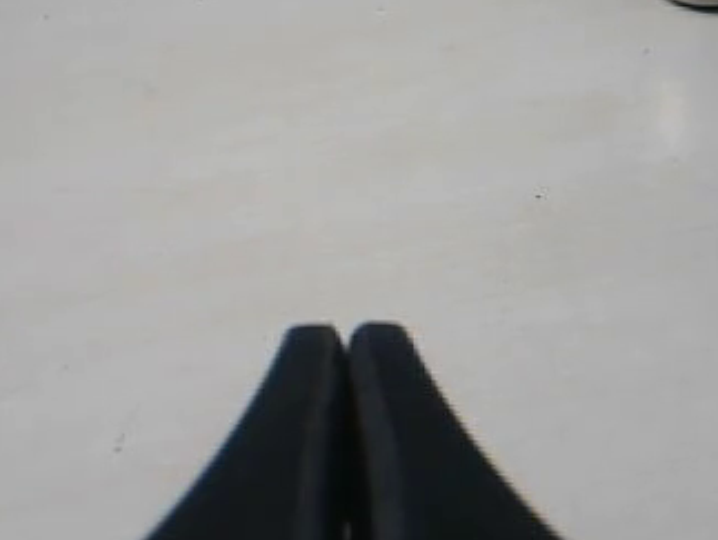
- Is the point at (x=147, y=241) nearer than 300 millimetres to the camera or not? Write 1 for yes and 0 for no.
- 0
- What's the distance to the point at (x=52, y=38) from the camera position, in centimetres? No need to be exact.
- approx. 58 centimetres
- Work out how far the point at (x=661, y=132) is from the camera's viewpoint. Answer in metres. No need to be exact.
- approx. 0.46 metres
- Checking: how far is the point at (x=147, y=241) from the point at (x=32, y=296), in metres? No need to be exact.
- approx. 0.05 metres
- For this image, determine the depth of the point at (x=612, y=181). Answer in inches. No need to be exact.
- approx. 17 inches
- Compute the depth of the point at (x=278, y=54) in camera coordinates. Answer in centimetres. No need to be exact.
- approx. 55 centimetres
